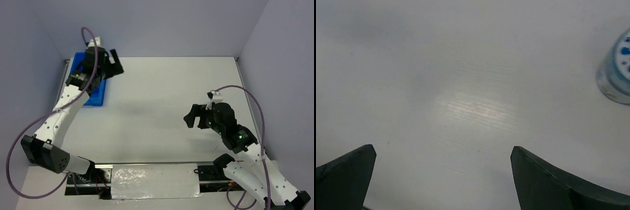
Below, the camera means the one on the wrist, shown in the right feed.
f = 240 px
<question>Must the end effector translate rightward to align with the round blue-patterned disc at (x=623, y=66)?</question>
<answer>Yep.</answer>
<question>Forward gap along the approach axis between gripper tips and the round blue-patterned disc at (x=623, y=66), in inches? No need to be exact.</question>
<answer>Looks like 4 inches.</answer>
